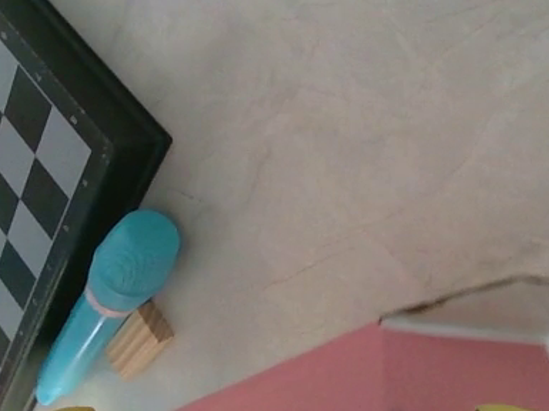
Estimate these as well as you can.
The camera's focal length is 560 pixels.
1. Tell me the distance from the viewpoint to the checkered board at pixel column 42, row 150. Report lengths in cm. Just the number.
34.7
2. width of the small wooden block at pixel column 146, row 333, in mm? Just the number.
31
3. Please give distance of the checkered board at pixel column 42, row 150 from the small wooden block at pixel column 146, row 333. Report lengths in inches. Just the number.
5.3
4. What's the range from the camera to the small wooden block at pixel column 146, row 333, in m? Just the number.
0.370
